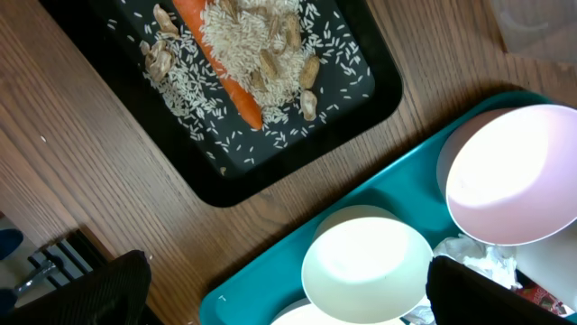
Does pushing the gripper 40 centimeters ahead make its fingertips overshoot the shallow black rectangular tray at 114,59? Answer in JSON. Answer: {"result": true}
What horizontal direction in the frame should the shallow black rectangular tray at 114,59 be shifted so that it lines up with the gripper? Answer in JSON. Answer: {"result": "right"}
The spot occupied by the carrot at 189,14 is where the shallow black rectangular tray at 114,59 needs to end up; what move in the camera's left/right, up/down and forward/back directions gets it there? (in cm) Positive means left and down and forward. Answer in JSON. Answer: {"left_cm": -6.9, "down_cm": -2.2, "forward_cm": -2.6}
